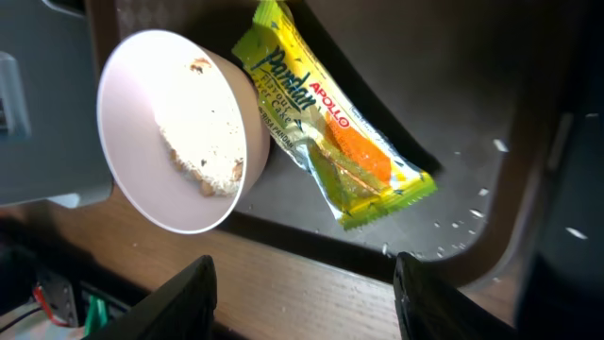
Which way should you move, and how far in each direction, so you point directly at the white bowl at <137, 80>? Use m.

0.107 left, 0.041 up

Robot self-check: advance 0.2 m in gripper direction; still short of the white bowl at <137, 80>? Reply YES or NO.

NO

